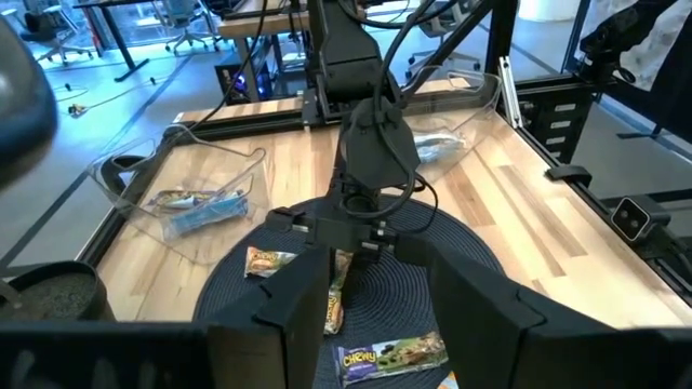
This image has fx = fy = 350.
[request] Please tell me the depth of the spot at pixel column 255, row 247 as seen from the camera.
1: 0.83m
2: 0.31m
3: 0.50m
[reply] 3: 0.50m
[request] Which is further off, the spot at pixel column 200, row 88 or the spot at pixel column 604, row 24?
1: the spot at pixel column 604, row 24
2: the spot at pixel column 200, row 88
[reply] 2: the spot at pixel column 200, row 88
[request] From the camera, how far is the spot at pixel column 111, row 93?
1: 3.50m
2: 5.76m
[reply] 1: 3.50m
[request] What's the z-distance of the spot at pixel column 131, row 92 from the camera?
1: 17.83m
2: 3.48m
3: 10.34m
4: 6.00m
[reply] 2: 3.48m
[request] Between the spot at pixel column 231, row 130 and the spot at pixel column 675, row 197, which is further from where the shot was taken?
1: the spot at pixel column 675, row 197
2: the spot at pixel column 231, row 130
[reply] 1: the spot at pixel column 675, row 197
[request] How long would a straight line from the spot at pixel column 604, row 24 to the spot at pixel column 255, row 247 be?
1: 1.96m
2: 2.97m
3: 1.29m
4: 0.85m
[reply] 4: 0.85m
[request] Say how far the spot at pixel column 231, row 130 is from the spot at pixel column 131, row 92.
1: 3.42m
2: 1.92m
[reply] 1: 3.42m
